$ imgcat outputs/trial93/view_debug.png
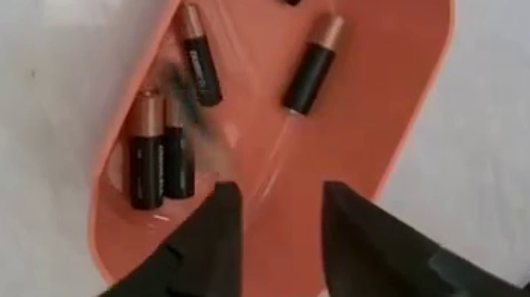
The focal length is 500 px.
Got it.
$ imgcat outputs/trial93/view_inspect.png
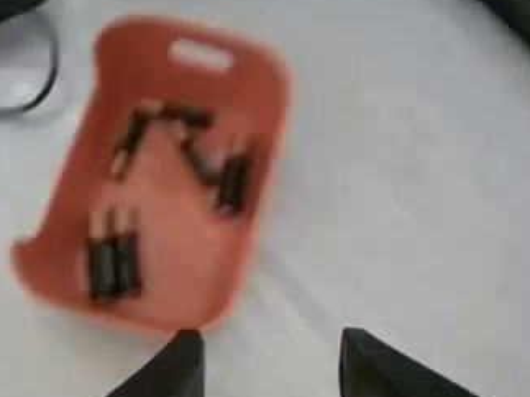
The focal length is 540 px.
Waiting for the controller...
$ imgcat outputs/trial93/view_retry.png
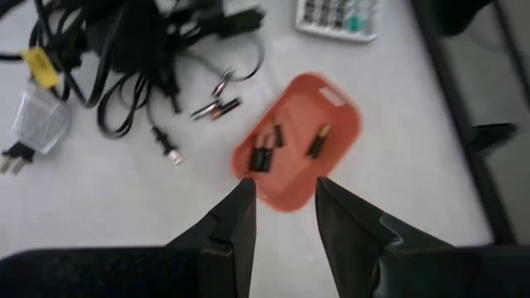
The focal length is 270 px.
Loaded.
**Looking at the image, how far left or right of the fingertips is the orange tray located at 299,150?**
Right 4 centimeters

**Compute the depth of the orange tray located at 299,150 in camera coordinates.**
37 centimeters

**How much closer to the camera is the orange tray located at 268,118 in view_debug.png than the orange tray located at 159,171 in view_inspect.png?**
8 centimeters

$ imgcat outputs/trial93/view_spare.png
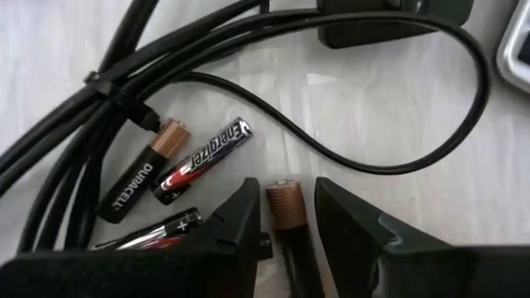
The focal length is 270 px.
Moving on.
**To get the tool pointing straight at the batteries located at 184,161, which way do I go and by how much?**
Left 4 centimeters / up 2 centimeters

